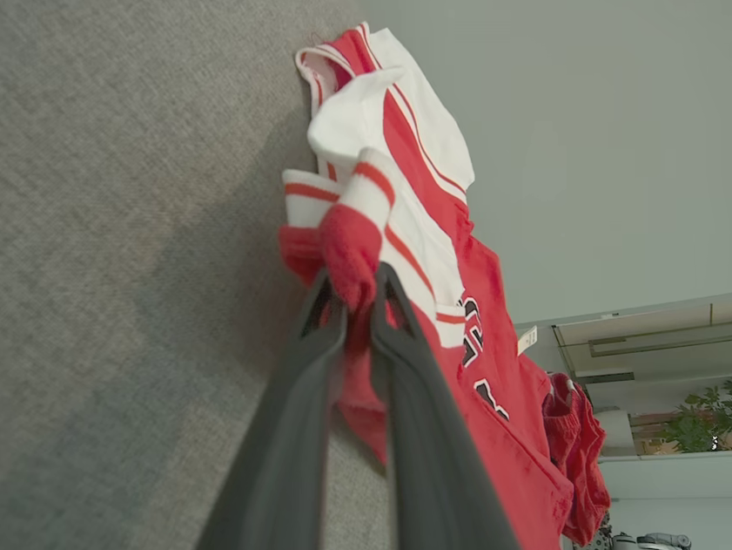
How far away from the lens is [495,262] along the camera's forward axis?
349 mm

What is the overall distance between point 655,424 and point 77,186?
5.319 metres

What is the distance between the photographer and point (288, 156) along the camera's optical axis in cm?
15.6

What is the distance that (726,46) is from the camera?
1.793 feet

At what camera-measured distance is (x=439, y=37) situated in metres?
0.595

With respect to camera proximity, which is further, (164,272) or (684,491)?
(684,491)

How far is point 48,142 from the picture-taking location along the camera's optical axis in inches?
3.34

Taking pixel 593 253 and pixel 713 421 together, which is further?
pixel 713 421

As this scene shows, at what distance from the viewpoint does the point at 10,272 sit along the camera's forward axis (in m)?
0.077

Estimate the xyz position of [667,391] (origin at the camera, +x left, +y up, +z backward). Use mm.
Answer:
(-2869, -1109, -4173)

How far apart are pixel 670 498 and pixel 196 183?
431.2 cm

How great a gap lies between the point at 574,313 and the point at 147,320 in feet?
3.312

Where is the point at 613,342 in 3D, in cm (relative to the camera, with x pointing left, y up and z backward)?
(-219.4, -59.1, -388.0)

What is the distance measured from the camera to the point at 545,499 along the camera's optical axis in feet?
1.172

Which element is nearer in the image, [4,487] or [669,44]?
[4,487]

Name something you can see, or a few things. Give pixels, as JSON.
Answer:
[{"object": "garment", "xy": [429, 240]}]

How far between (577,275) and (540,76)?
439mm

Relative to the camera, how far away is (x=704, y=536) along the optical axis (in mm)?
3062
